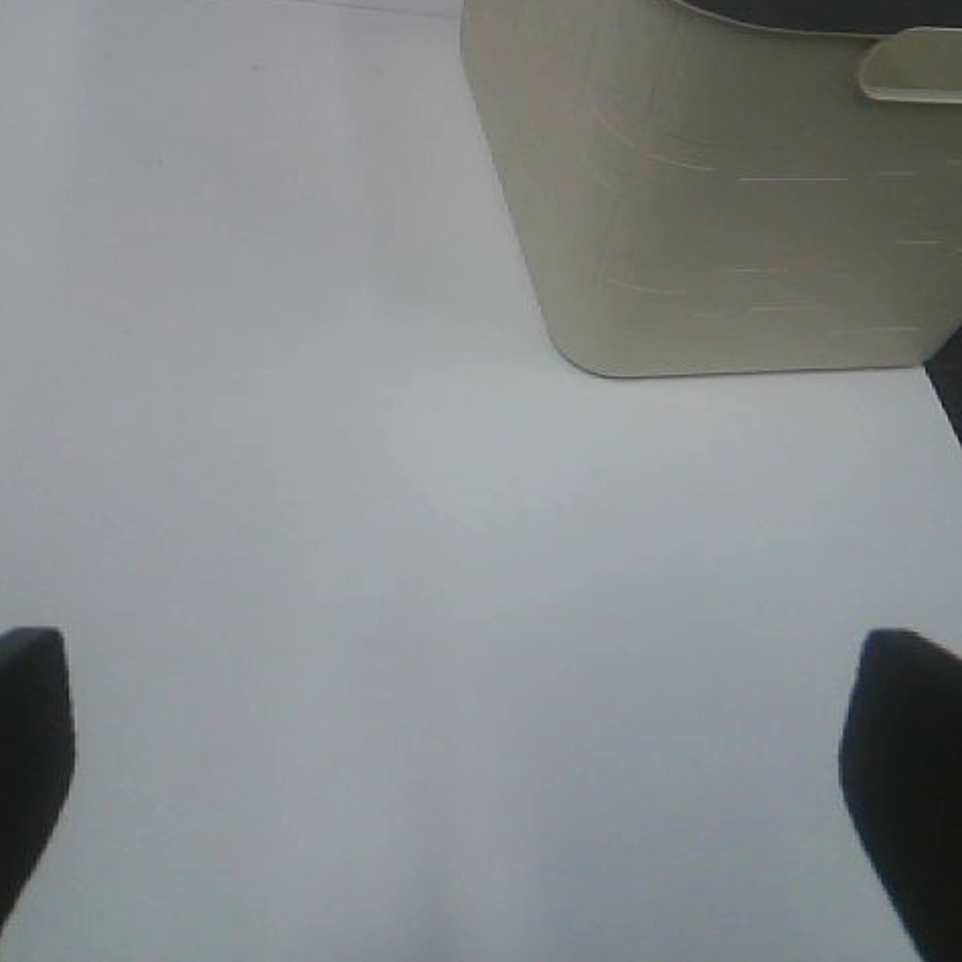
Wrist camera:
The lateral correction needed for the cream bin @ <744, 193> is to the right.
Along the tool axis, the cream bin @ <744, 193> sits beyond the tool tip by 31 centimeters.
